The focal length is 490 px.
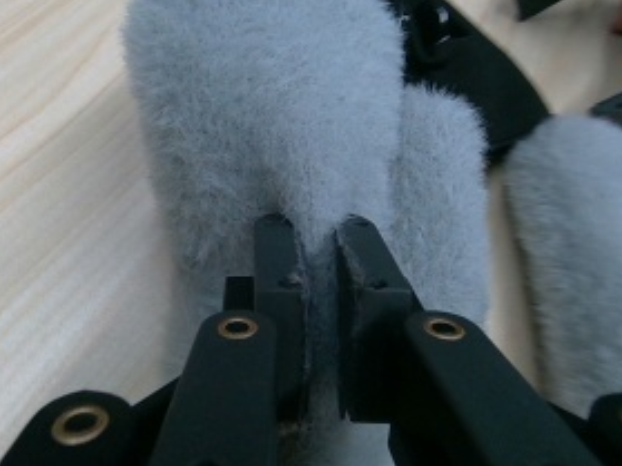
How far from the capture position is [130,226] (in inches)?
6.90

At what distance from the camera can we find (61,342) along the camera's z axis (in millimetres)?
151

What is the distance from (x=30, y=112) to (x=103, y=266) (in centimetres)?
7.8

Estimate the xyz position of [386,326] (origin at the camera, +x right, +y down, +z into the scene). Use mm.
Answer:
(12, 15, 81)

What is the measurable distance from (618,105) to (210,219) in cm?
20.6

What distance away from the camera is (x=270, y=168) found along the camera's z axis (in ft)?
0.353

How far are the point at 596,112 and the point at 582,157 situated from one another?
0.047 metres

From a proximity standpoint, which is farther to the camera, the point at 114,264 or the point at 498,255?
the point at 498,255

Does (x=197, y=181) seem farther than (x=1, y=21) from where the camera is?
No

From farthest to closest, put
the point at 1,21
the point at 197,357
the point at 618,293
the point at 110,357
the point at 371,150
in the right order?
the point at 1,21, the point at 618,293, the point at 110,357, the point at 371,150, the point at 197,357

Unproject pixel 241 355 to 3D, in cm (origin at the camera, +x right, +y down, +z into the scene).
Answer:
(-0.9, 1.7, 6.5)

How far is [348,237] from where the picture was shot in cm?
9.8

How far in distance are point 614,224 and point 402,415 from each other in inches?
5.91

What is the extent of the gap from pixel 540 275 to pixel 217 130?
14.3cm

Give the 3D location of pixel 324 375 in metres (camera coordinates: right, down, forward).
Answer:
(0.002, 0.028, 0.097)

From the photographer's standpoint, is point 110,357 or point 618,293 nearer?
point 110,357

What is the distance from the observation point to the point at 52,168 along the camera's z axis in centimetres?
17.9

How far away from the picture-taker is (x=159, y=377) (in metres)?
0.154

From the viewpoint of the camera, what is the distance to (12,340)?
14.8 cm

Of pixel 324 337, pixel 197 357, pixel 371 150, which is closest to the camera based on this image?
pixel 197 357

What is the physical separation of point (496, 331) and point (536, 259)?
33 millimetres

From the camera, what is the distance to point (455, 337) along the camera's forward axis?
7.3cm

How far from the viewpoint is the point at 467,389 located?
61 mm
